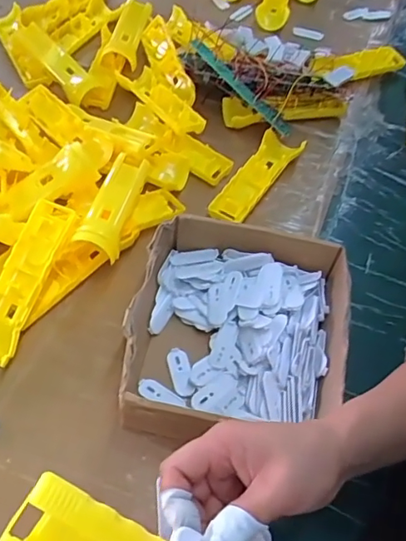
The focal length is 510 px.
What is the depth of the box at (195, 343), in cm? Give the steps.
Edge pixels: (122, 329), (349, 329)
Real span ≈ 21.1 cm
Span in pixels = 349 − 122 = 227 px
Depth = focal length × real span ÷ span in pixels = 510 × 21.1 ÷ 227 = 47.4 cm
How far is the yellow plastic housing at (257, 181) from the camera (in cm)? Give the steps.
Edge pixels: (276, 134), (212, 217)
Real span ≈ 12.8 cm
Span in pixels = √((276 − 212)² + (217 − 134)²) = 105 px
Depth = focal length × real span ÷ span in pixels = 510 × 12.8 ÷ 105 = 62.2 cm
